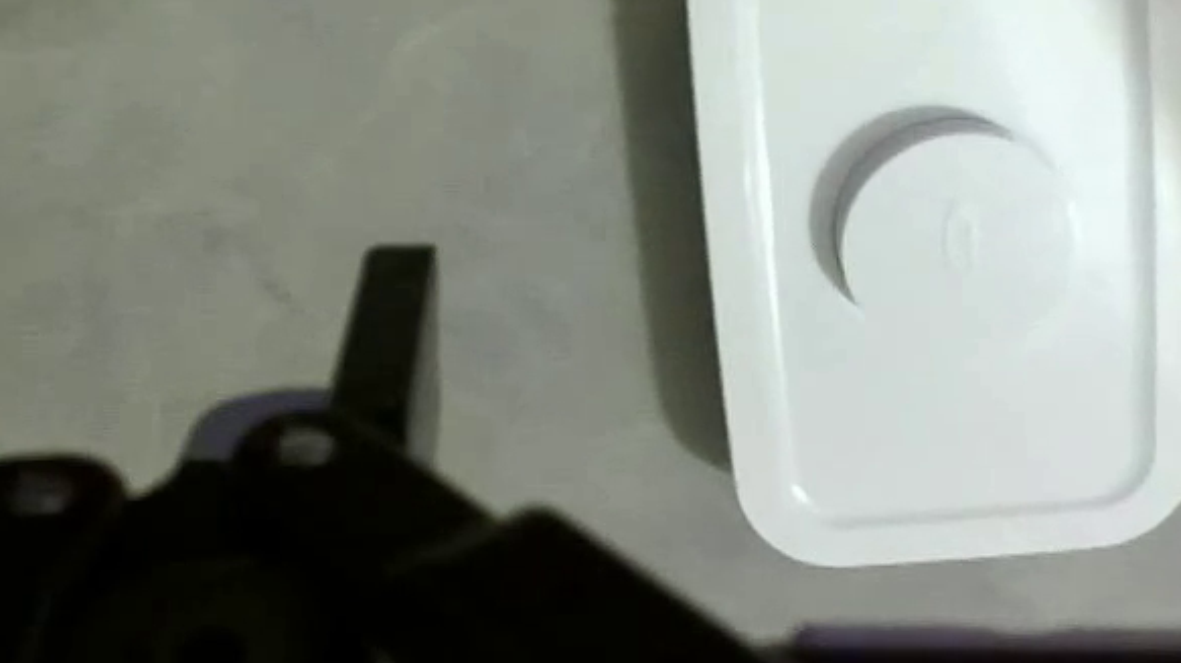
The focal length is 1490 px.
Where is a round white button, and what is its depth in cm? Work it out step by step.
Location: (955, 226)
Endpoints: (837, 226), (1072, 226)
Size in pixels = 1072 - 837 = 235 px
Actual size: about 5.0 cm
Distance = focal length * actual size / size in pixels = 1490 * 5.0 / 235 = 31.7 cm
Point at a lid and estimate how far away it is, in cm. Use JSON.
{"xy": [938, 3], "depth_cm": 31.3}
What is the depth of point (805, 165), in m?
0.323
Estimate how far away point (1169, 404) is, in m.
0.332
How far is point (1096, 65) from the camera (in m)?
0.314
